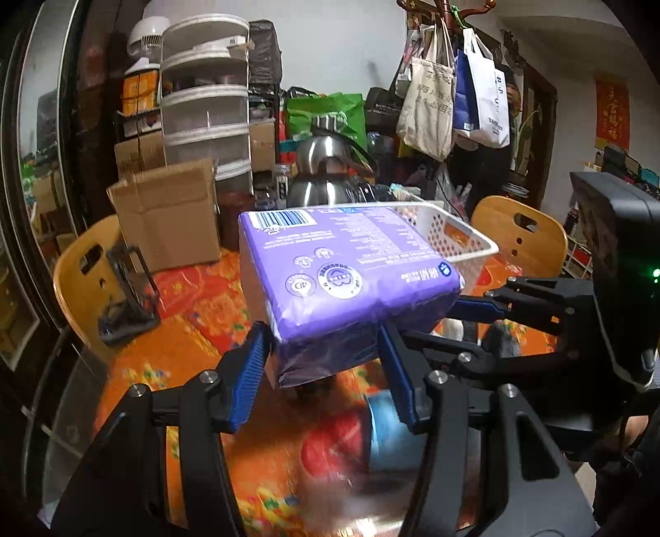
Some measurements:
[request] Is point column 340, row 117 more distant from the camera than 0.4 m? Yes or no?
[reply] yes
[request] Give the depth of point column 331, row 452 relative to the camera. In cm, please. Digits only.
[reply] 20.8
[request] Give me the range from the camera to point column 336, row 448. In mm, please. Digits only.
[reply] 211
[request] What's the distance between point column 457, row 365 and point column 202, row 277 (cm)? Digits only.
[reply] 46.9
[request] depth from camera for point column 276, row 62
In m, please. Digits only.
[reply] 0.834
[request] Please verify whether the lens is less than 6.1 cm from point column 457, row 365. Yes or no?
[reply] no
